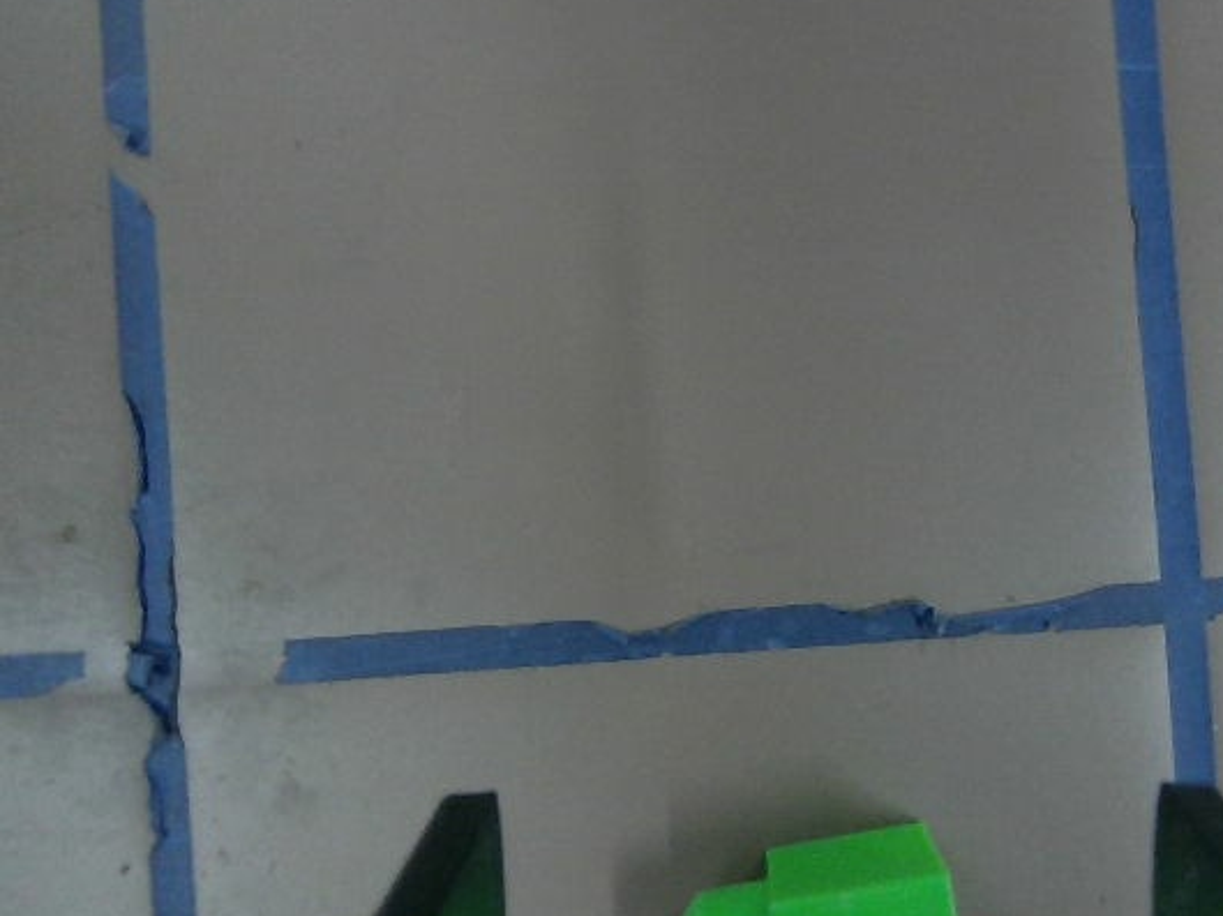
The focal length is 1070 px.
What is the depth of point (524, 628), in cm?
24.9
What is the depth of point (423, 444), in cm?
24.9
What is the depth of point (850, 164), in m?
0.251
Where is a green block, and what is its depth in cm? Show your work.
Location: (854, 905)
Edge pixels: (693, 902), (954, 902)
Size in the image = 954 - 693 = 261 px
Physical size ≈ 5.7 cm
Distance = focal length × physical size / size in the image = 1070 × 5.7 / 261 = 23.4 cm
